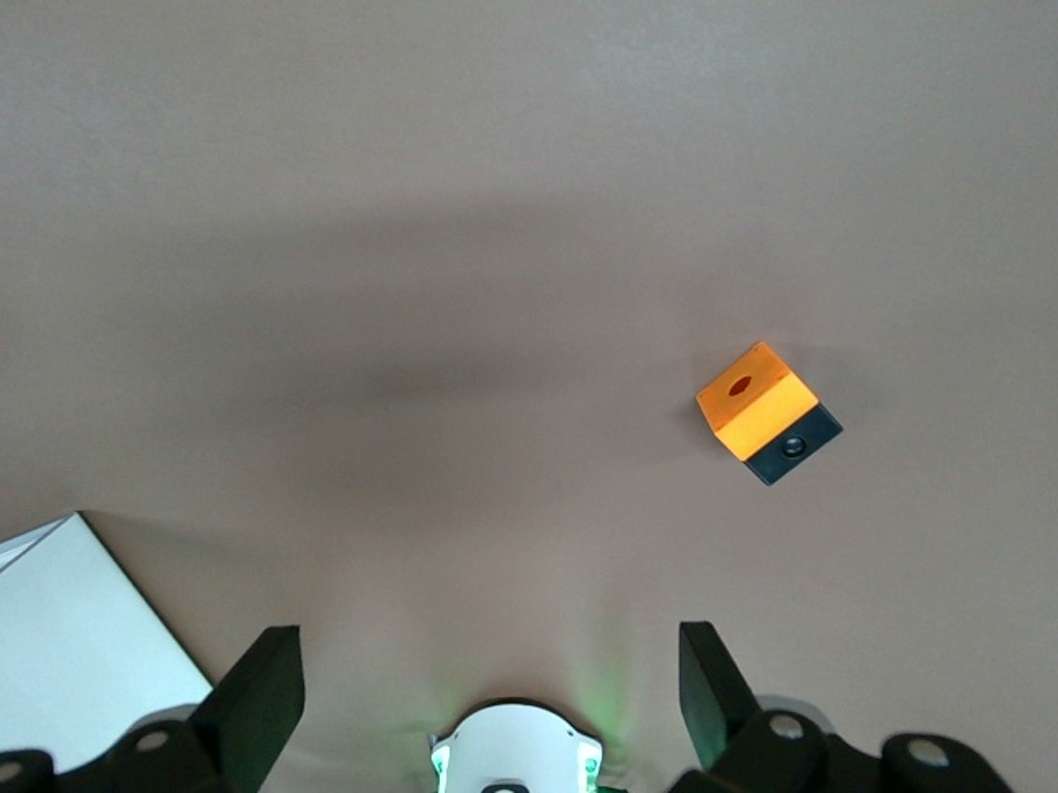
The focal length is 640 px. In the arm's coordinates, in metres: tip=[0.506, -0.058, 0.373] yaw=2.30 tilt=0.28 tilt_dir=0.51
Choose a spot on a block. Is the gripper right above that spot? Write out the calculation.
Block: pixel (764, 412)
Where the gripper would land: (542, 294)
Gap right in the image ≈ 0.164 m
Gap up in the image ≈ -0.070 m
Image right, in the arm's axes = (cos(yaw), sin(yaw)) = (cos(2.30), sin(2.30)) = (-0.666, 0.746)
Image up, in the arm's axes = (-sin(yaw), cos(yaw)) = (-0.746, -0.666)
Move = gap right × image right + gap up × image up = 0.164 × (-0.666, 0.746) + (-0.070) × (-0.746, -0.666) = (-0.057, 0.169) m
Goal = tip + move = (0.506, -0.058) + (-0.057, 0.169) = (0.449, 0.111) m
Distance to move = √((-0.057)² + 0.169²) = 0.178 m
Lined up (within 0.02 m)? 0.178 ≥ 0.02, so no
